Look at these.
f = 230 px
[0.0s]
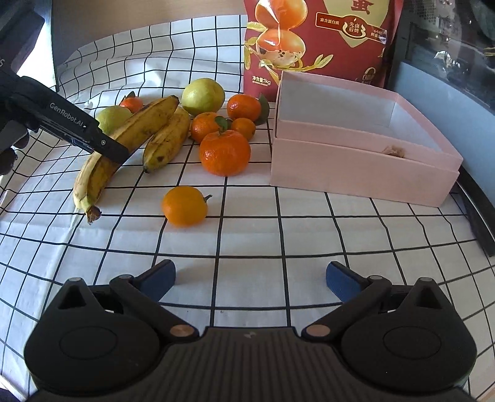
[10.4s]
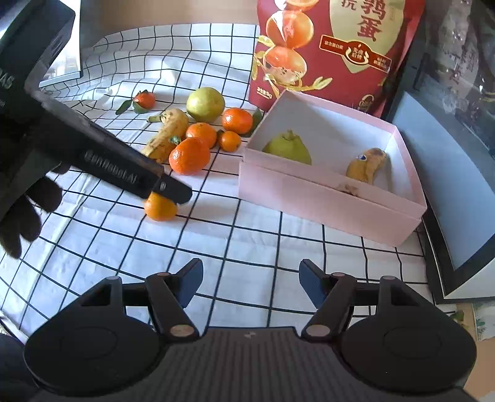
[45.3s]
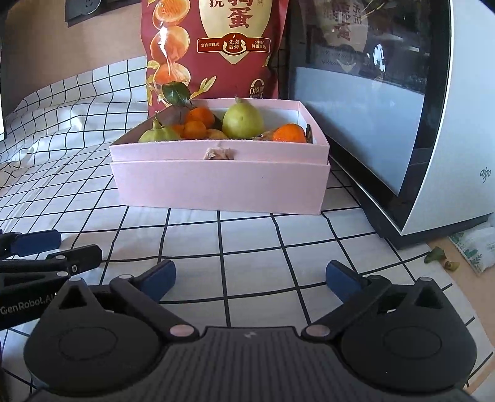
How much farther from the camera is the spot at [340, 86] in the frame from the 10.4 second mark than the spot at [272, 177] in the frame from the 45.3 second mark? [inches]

4.7 inches

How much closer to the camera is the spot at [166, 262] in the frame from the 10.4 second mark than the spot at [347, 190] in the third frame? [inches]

1.8 inches

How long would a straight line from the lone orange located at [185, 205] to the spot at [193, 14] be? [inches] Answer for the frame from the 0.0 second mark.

16.4 inches

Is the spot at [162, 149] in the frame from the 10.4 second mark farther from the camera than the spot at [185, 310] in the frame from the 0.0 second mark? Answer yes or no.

yes

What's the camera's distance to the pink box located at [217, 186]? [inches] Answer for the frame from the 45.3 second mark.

7.8 inches

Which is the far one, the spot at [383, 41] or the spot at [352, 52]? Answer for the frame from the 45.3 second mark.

the spot at [352, 52]

